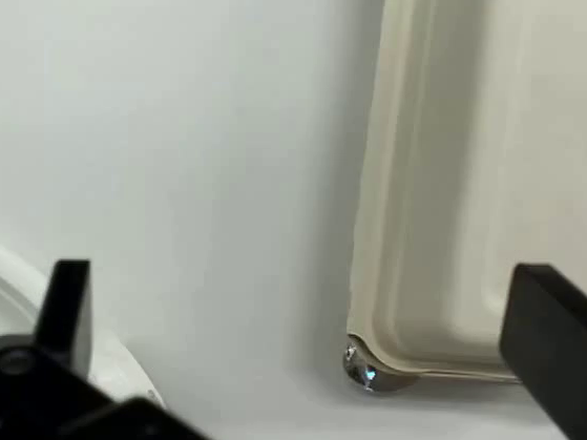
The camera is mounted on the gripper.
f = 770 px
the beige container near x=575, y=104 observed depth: 12.9 inches
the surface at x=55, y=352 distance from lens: 4.7 inches
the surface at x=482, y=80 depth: 12.2 inches
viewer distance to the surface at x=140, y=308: 13.9 inches
